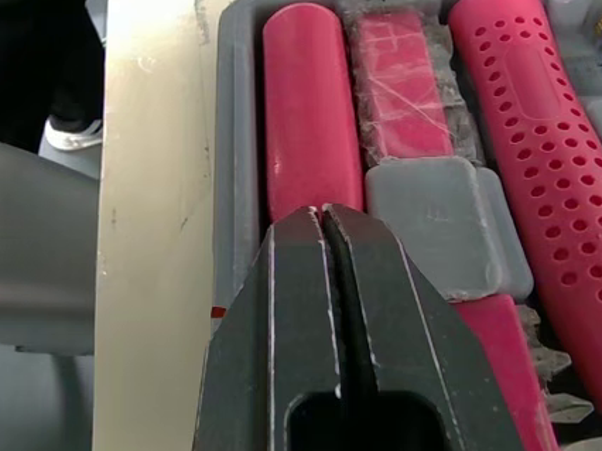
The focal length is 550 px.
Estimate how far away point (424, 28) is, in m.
0.140
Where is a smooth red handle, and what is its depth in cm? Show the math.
Location: (311, 94)
Endpoints: (264, 115), (353, 105)
Span in the image = √((353 - 264)² + (115 - 105)²) = 90 px
Real span ≈ 2.0 cm
Distance = focal length × real span / span in the image = 550 × 2.0 / 90 = 12.2 cm
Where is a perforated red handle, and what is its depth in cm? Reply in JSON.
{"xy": [536, 136], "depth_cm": 11.4}
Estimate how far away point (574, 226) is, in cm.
10.5
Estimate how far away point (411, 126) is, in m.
0.122
